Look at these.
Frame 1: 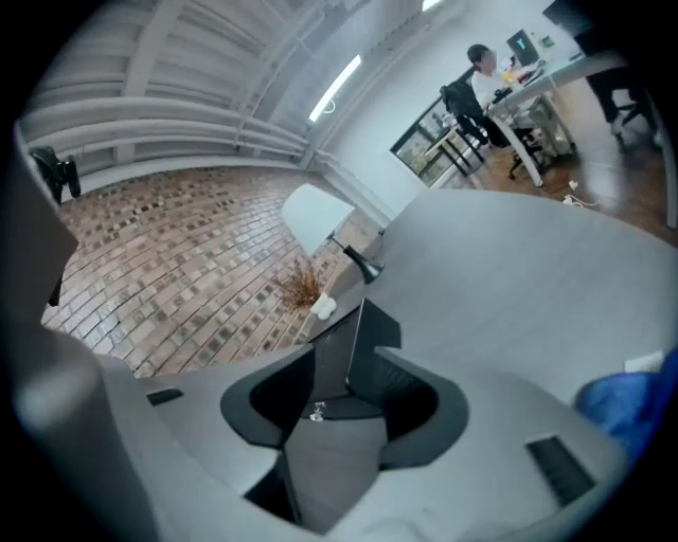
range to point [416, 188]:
287.9 centimetres.
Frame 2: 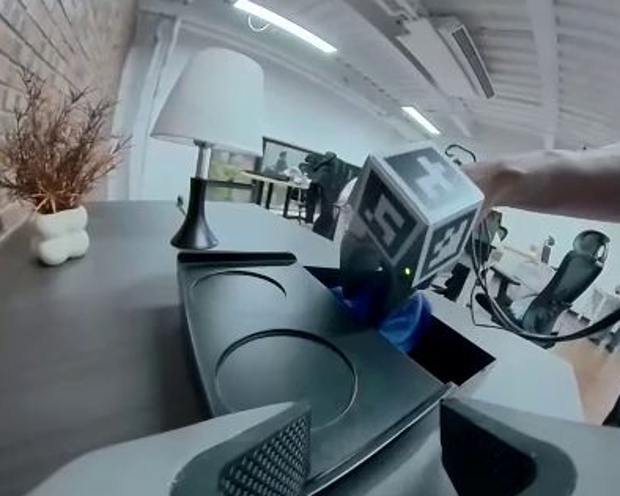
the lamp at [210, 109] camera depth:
37.1 centimetres.
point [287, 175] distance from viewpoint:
344.0 centimetres.
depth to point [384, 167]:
14.9 centimetres.
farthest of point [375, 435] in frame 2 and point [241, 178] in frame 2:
Point [241, 178] in frame 2.
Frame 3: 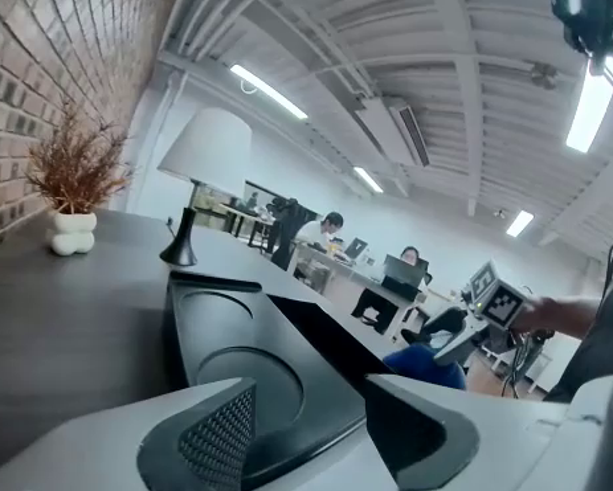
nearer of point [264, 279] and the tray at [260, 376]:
The tray at [260, 376].
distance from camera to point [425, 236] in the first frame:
40.0 centimetres.
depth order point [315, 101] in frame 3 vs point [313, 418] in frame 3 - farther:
Point [315, 101] in frame 3.
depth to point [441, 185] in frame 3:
381.2 centimetres.
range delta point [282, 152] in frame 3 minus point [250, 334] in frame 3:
372.6 centimetres.
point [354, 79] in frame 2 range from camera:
336.9 centimetres.
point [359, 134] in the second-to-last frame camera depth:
423.5 centimetres.
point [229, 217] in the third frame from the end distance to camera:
97.3 centimetres.
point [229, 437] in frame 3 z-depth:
5.2 centimetres.
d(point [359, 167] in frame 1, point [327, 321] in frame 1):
334.9 centimetres.
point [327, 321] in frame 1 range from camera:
62.1 centimetres.
